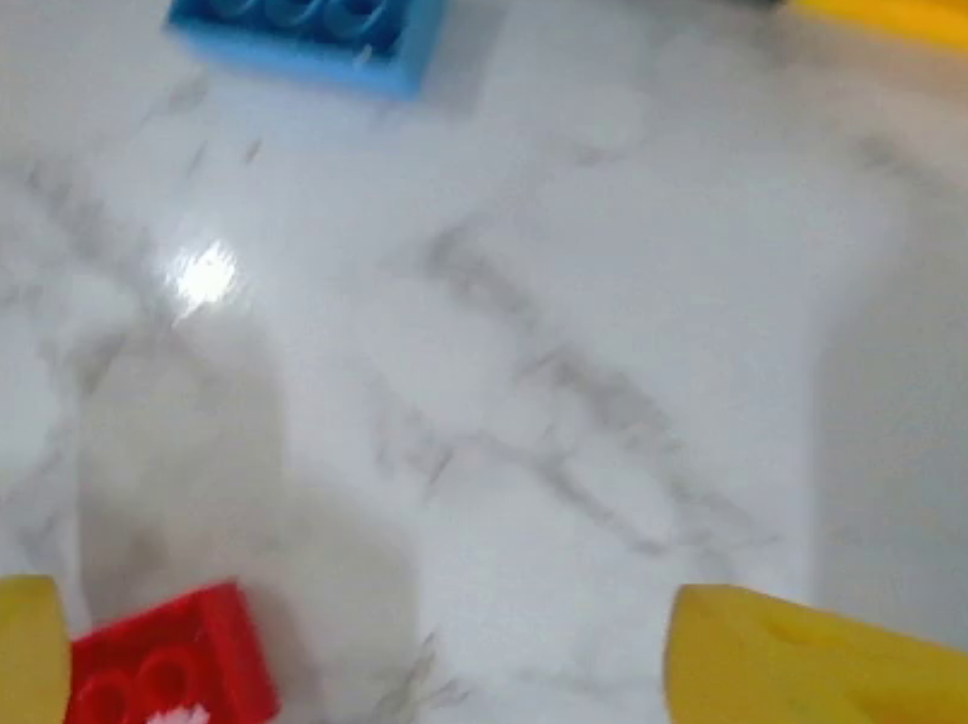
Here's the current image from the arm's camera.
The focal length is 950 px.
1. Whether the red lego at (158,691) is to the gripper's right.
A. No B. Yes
A
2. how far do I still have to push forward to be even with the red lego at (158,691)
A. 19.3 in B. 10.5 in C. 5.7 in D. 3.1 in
D
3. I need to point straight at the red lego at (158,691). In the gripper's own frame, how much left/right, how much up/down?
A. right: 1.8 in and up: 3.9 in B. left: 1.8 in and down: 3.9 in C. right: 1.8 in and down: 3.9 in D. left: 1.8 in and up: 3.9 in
B
